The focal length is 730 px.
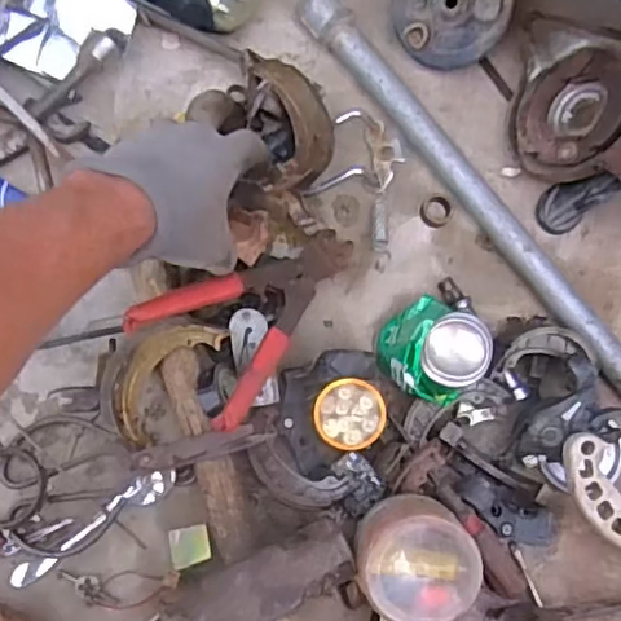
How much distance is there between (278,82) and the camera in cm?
61.0

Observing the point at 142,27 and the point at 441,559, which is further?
the point at 142,27

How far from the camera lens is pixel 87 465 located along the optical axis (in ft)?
1.808

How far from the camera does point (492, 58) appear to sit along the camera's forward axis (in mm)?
691

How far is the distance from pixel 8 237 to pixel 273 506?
297 millimetres

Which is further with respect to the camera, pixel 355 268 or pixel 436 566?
pixel 355 268

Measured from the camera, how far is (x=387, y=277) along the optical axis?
24.67 inches

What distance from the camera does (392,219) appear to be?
64.0 cm

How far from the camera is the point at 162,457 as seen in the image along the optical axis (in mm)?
528

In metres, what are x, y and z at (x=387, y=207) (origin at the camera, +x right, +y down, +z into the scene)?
(0.065, -0.083, 0.636)

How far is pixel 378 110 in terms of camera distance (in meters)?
0.655

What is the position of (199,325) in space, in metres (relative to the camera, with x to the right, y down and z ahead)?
(-0.083, 0.013, 0.550)

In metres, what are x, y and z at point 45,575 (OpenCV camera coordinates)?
(-0.199, 0.199, 0.520)

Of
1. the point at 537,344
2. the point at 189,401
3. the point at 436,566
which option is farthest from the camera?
the point at 537,344

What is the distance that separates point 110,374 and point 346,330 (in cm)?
19.4

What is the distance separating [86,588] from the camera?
20.49 inches

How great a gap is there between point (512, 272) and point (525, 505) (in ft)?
0.658

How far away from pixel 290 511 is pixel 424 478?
0.108 metres

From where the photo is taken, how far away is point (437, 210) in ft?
2.111

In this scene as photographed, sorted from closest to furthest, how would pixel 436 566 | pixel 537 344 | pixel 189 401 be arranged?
pixel 436 566, pixel 189 401, pixel 537 344

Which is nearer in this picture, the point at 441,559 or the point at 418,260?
the point at 441,559

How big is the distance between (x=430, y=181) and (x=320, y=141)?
111mm

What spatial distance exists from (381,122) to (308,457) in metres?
0.295
